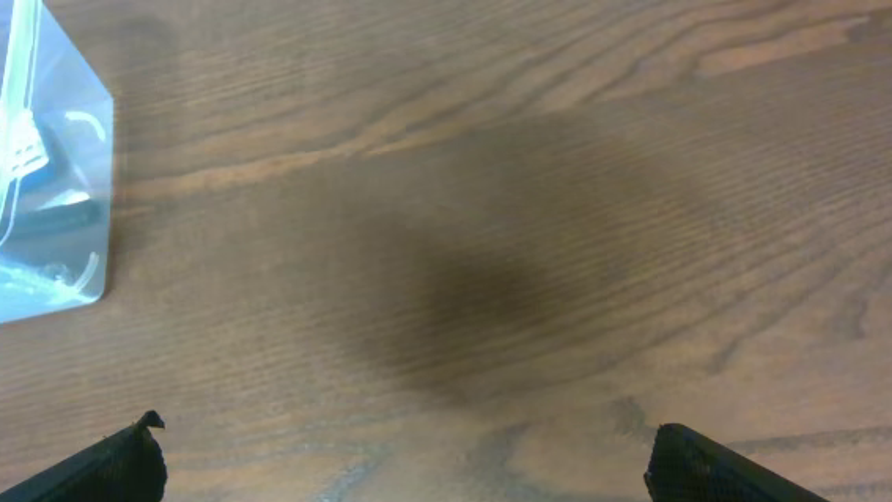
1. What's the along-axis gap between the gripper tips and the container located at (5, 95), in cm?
18.4 cm.
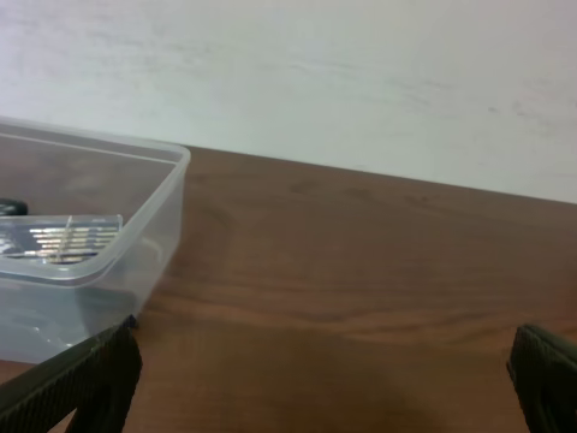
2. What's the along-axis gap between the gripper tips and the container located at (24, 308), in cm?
10.9 cm.
